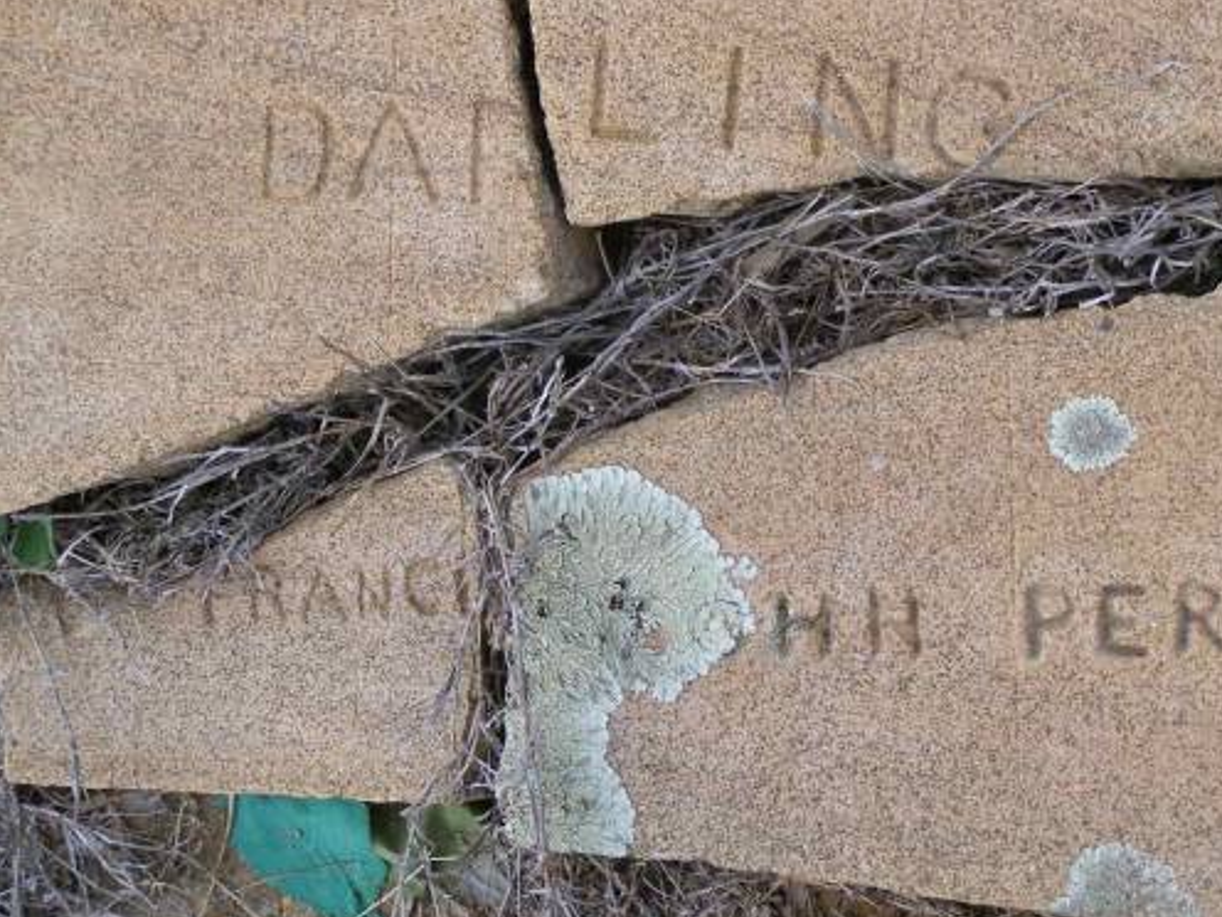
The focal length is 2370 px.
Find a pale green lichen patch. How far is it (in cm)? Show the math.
Position in the image: (602, 644)
Endpoints: (548, 846), (646, 481)
Span in pixels = sqrt((646 - 548)**2 + (846 - 481)**2) = 378 px
Actual span ~ 11.8 cm
Distance = focal length * actual span / span in pixels = 2370 * 11.8 / 378 = 74.0 cm
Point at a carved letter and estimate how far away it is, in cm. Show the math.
Position in the image: (858, 117)
Endpoints: (816, 87), (898, 136)
Span in pixels = sqrt((898 - 816)**2 + (136 - 87)**2) = 96 px
Actual span ~ 2.8 cm
Distance = focal length * actual span / span in pixels = 2370 * 2.8 / 96 = 69.1 cm
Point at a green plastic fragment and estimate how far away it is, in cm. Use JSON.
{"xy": [316, 859], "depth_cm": 80.9}
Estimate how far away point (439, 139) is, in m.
0.733
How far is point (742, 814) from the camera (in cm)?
72.7
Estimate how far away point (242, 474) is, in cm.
78.9
